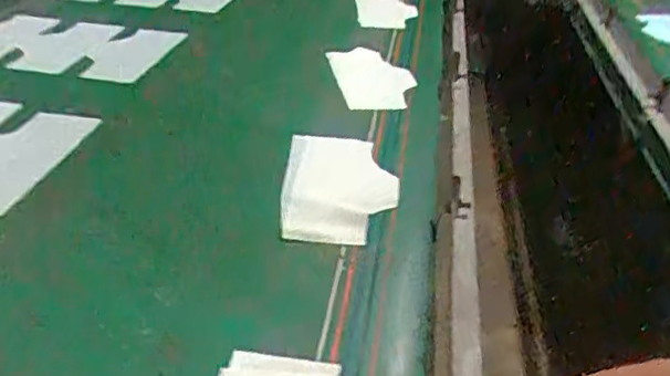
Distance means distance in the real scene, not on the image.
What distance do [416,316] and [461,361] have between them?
80 millimetres

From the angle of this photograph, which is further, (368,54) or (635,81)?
(635,81)

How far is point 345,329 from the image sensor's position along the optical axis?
0.805 metres

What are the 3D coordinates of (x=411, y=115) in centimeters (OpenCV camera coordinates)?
(16.0, -15.1, 139.5)

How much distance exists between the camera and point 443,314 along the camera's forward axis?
2.978 ft

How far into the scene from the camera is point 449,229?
1063 millimetres

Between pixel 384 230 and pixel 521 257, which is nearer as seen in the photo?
pixel 384 230

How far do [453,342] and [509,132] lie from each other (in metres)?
1.154

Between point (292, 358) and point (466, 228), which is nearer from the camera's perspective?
point (292, 358)

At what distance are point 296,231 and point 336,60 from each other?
2.380 ft

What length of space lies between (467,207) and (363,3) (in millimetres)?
1508

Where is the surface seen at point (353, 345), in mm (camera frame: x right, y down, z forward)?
(22, 186, 790)

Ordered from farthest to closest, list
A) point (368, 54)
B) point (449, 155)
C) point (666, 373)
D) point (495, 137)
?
1. point (495, 137)
2. point (368, 54)
3. point (449, 155)
4. point (666, 373)

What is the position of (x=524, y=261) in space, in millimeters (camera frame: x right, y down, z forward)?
(495, 192, 1750)

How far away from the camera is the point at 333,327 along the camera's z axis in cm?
80.9

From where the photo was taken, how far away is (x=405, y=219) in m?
1.053

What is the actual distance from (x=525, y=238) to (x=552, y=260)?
3.68 inches

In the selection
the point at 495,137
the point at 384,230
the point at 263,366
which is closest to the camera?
the point at 263,366

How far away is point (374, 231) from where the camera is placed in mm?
1005

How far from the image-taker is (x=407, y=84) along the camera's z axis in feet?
5.936

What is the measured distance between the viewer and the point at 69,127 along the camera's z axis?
1203 mm

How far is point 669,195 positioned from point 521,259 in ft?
1.288

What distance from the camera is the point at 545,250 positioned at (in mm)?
1892
